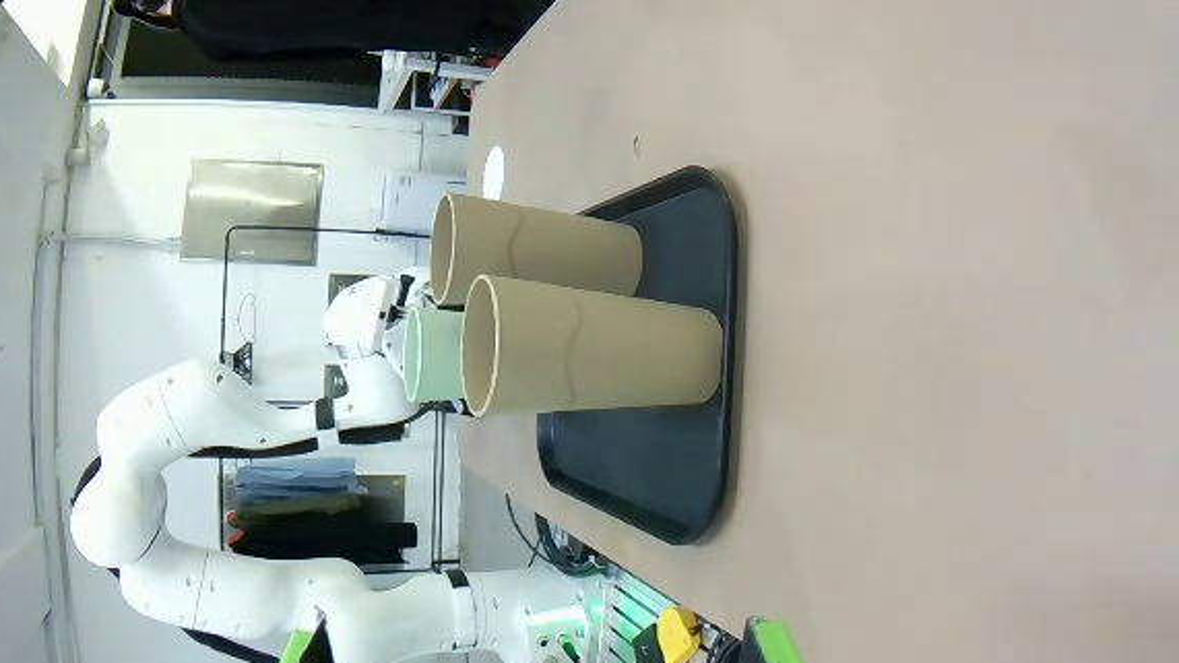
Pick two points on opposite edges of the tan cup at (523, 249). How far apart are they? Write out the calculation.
True size ≈ 16.9 cm
Opposite edges: (432, 249), (641, 249)
Apparent size = 641 - 432 = 209 px
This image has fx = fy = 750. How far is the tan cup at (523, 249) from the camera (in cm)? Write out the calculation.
Depth = focal length × true size / apparent size = 750 × 16.9 / 209 = 60.6 cm
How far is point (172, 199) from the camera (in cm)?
399.5
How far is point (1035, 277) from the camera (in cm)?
25.3
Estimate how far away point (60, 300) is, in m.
3.824
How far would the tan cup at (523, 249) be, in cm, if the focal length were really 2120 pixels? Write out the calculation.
Depth = focal length × true size / apparent size = 2120 × 16.9 / 209 = 171.4 cm
